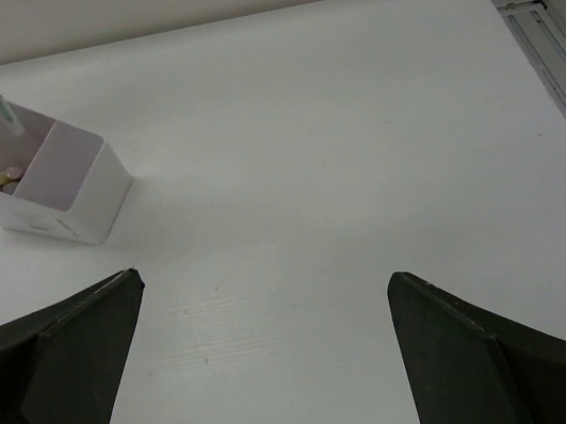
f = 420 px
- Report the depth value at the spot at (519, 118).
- The camera sees the spot at (519, 118) at a depth of 18.2 inches.
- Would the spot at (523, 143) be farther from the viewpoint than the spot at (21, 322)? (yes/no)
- Yes
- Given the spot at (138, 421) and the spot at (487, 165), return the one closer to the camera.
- Between the spot at (138, 421) and the spot at (487, 165), the one more in the foreground is the spot at (138, 421).
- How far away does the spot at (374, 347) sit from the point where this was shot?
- The spot at (374, 347) has a depth from the camera of 14.1 inches.
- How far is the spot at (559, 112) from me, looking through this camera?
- From where the picture was taken, the spot at (559, 112) is about 18.2 inches away.
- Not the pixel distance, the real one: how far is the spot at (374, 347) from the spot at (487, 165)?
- Measured in 3D, the distance from the spot at (374, 347) to the spot at (487, 165) is 8.8 inches.
